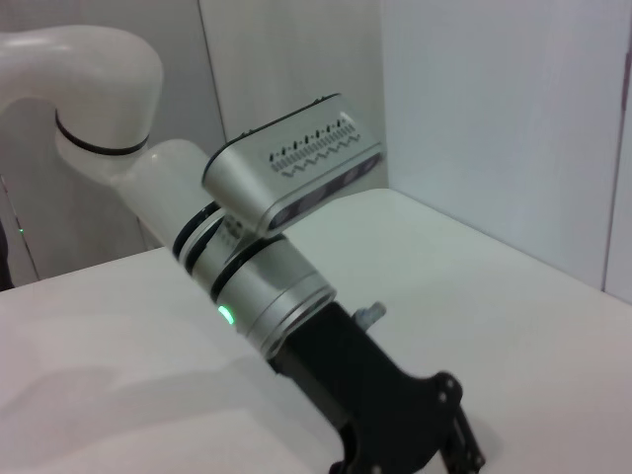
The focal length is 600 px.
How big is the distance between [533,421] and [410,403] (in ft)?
0.513

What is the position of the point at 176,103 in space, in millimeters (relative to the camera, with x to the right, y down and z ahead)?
(-482, -452, 1990)

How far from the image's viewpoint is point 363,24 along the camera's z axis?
48.42 inches

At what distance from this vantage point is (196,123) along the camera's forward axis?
2.046 meters

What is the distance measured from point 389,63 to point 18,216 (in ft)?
4.798

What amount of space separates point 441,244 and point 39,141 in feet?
4.902

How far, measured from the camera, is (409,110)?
2.628 feet

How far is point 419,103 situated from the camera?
775 millimetres

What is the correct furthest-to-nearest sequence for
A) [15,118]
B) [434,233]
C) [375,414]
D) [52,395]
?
[15,118]
[434,233]
[52,395]
[375,414]

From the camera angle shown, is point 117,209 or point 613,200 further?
point 117,209

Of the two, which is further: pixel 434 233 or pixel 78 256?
pixel 78 256

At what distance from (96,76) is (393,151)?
549mm

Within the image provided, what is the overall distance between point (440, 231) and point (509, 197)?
10.3 centimetres

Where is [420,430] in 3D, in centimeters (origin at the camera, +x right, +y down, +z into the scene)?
(5.3, 10.4, 32.7)

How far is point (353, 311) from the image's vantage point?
0.598m

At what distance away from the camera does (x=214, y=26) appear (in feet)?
6.349

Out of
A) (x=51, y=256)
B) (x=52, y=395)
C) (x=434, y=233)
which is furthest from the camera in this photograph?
(x=51, y=256)

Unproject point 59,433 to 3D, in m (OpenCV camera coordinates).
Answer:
(-0.206, 0.152, 0.475)

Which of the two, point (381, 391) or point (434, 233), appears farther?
point (434, 233)

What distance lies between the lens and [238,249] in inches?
14.10

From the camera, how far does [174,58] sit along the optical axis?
6.339ft

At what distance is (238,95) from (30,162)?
66.1cm

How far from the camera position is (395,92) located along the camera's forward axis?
2.691 feet
